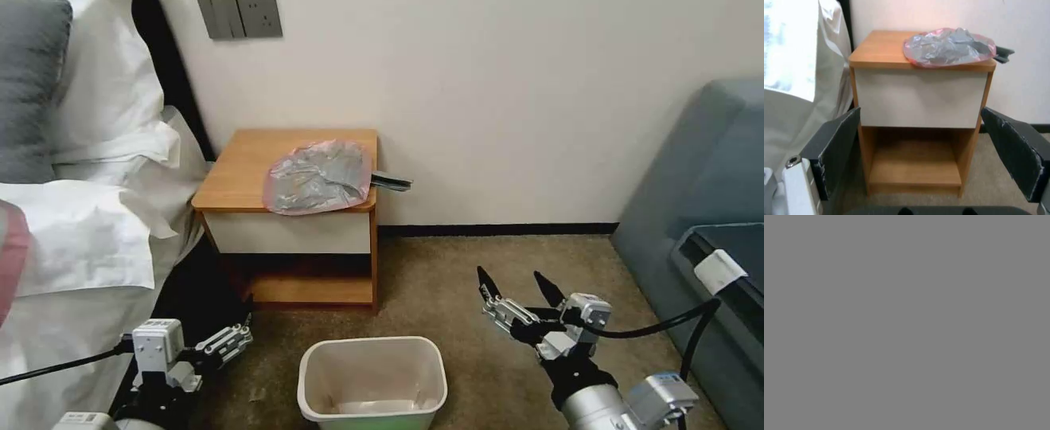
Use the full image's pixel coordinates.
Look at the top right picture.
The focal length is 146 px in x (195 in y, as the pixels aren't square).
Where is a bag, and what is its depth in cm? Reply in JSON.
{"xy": [948, 48], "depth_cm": 35.7}
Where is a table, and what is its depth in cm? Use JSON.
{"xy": [883, 48], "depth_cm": 44.9}
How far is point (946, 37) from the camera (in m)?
0.431
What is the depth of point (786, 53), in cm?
12.1
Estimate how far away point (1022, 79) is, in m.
0.745
